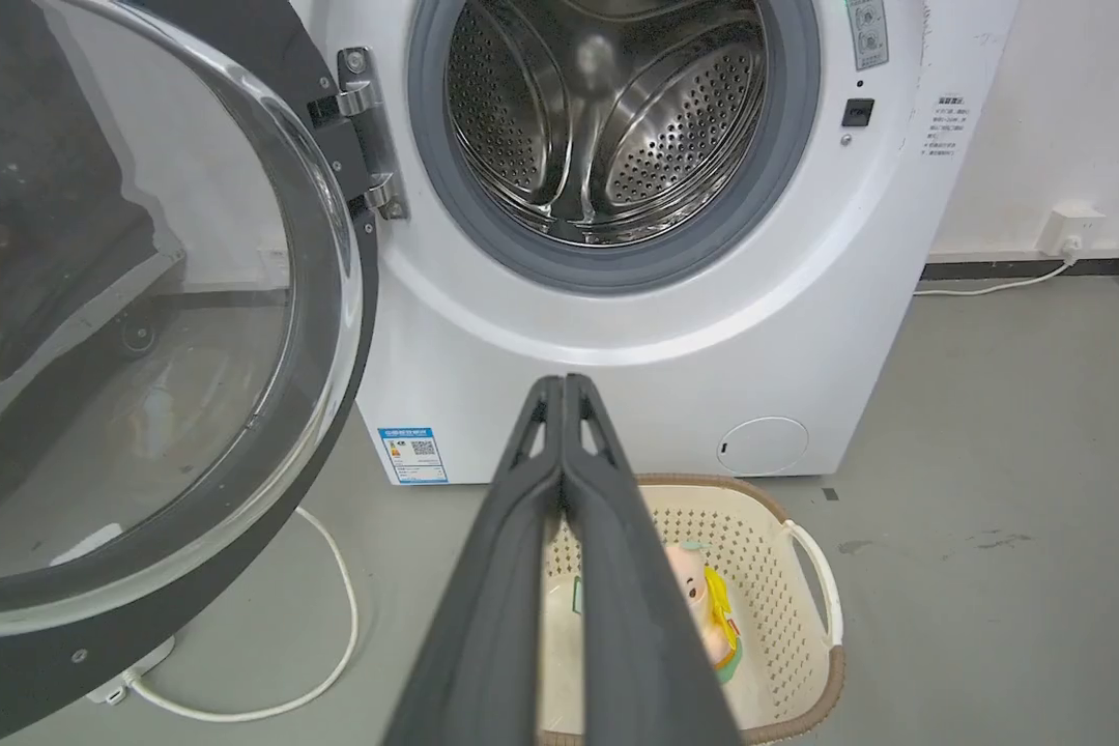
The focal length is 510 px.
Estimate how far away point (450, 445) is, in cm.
64.3
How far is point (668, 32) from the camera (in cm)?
67.4
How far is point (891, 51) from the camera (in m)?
0.381
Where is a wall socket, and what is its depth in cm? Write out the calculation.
Location: (1076, 221)
Opposite edges: (1059, 256), (1083, 204)
Apparent span = sqrt((1083 - 1059)**2 + (256 - 204)**2) = 57 px
True span ~ 11.6 cm
Depth = focal length * true span / apparent span = 510 * 11.6 / 57 = 103.8 cm
